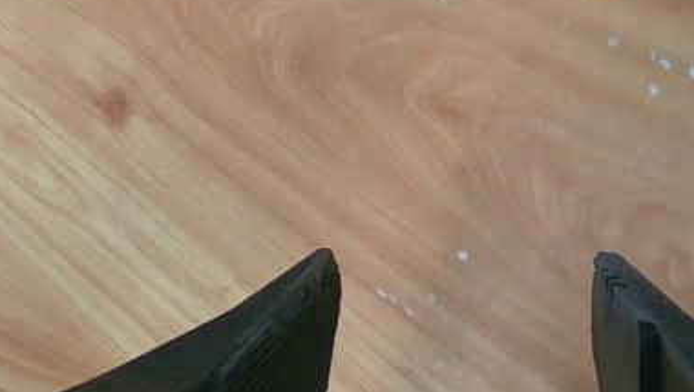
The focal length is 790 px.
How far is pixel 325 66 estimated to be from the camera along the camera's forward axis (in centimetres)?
24.7

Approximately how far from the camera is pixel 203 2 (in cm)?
27.9

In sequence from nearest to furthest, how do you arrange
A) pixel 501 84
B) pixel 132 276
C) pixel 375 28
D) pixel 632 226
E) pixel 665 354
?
pixel 665 354, pixel 632 226, pixel 501 84, pixel 375 28, pixel 132 276

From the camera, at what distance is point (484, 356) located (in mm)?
203

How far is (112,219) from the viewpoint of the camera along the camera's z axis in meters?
0.281

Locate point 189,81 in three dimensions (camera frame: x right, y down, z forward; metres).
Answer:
(-0.051, -0.039, 0.275)

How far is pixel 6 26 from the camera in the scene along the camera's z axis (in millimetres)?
330

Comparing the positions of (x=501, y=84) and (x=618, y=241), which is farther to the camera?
(x=501, y=84)

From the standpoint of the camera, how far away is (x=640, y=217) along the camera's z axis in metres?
0.187

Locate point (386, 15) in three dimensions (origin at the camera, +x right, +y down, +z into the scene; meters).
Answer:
(0.012, -0.055, 0.239)

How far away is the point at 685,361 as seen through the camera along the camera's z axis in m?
0.086

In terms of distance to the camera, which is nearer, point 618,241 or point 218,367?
point 218,367

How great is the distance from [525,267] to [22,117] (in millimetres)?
204

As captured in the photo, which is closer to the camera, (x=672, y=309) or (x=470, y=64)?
(x=672, y=309)

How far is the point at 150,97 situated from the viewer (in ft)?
0.929

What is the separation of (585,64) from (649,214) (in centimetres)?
4.5

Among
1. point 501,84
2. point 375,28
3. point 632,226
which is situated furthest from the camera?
point 375,28

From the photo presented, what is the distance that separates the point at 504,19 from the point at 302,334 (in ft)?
0.419

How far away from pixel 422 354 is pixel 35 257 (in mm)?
153

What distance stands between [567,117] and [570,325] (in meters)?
0.055

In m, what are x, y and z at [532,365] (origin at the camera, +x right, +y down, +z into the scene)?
(0.047, 0.043, 0.196)

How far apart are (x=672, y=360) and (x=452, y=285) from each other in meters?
0.125

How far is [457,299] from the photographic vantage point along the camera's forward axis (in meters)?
0.210
